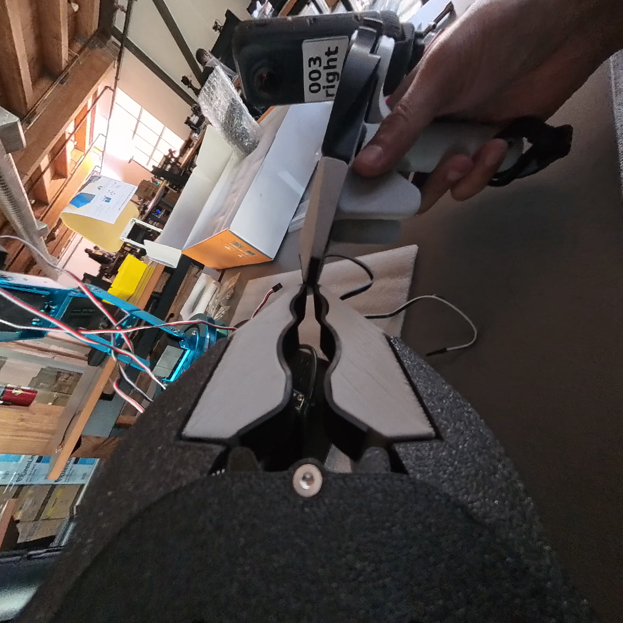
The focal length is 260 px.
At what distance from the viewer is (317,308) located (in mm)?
128

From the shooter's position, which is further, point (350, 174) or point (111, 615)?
point (350, 174)

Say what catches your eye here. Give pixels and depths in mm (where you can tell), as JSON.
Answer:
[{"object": "grey cable", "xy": [464, 316]}, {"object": "white foam sheet", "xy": [391, 266], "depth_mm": 247}, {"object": "black cable", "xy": [372, 277]}]

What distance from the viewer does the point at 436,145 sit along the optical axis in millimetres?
161

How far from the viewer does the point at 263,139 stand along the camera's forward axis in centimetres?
55.1

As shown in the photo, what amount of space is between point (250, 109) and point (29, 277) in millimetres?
3915

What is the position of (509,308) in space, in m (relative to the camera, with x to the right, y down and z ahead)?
(0.127, -0.002, 0.168)

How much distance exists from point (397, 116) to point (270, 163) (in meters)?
0.326

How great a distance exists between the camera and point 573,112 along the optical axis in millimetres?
190

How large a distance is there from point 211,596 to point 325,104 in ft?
1.959

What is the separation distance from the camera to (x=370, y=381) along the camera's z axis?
78 mm

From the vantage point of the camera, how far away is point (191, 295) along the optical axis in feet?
2.151

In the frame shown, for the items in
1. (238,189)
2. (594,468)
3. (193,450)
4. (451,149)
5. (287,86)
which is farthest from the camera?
(238,189)

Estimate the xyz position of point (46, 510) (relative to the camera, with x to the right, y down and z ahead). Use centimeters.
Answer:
(-301.3, 226.1, 296.9)

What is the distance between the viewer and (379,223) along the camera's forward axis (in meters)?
0.174

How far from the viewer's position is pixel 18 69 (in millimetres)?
4178

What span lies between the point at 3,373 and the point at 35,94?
211.90 inches
